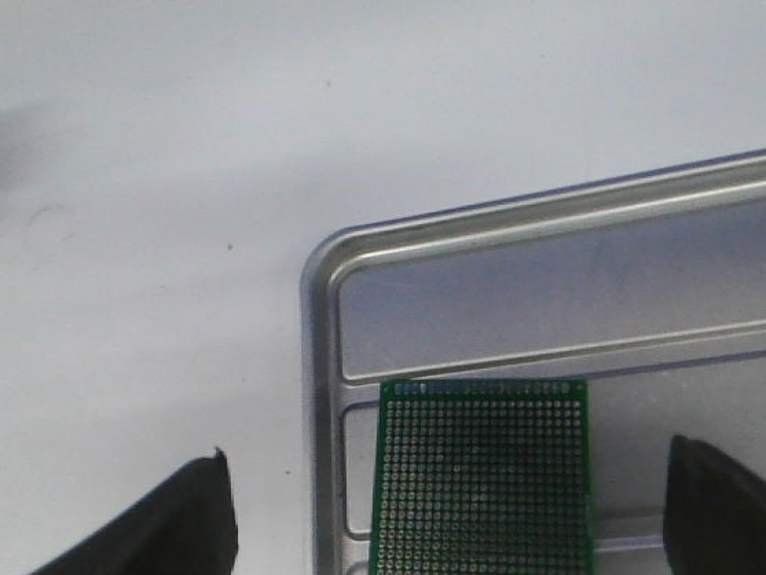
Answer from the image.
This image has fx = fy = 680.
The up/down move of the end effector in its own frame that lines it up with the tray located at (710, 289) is 0.4 inches up.
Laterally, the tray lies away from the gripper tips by 2.9 inches right.
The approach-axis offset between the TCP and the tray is 3.4 inches.
